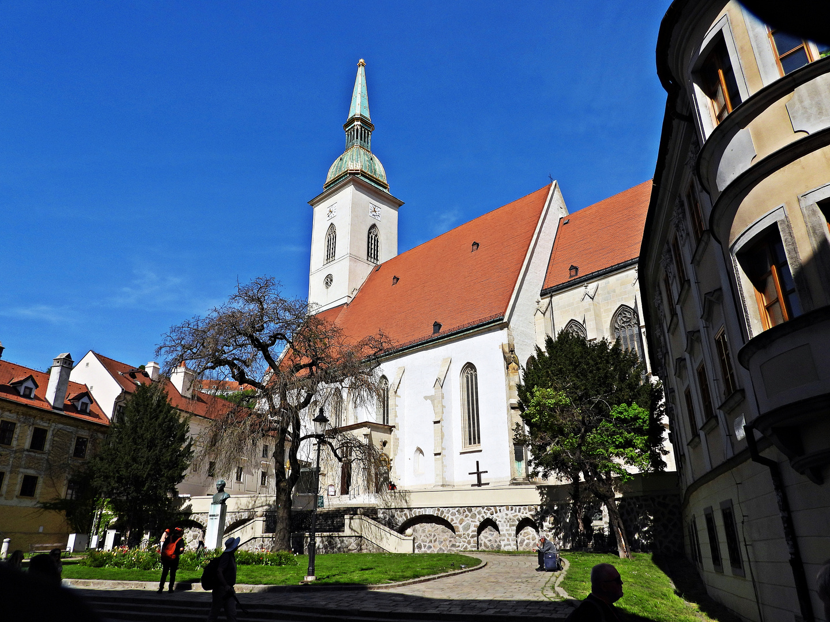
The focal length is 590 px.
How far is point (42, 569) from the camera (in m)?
5.47
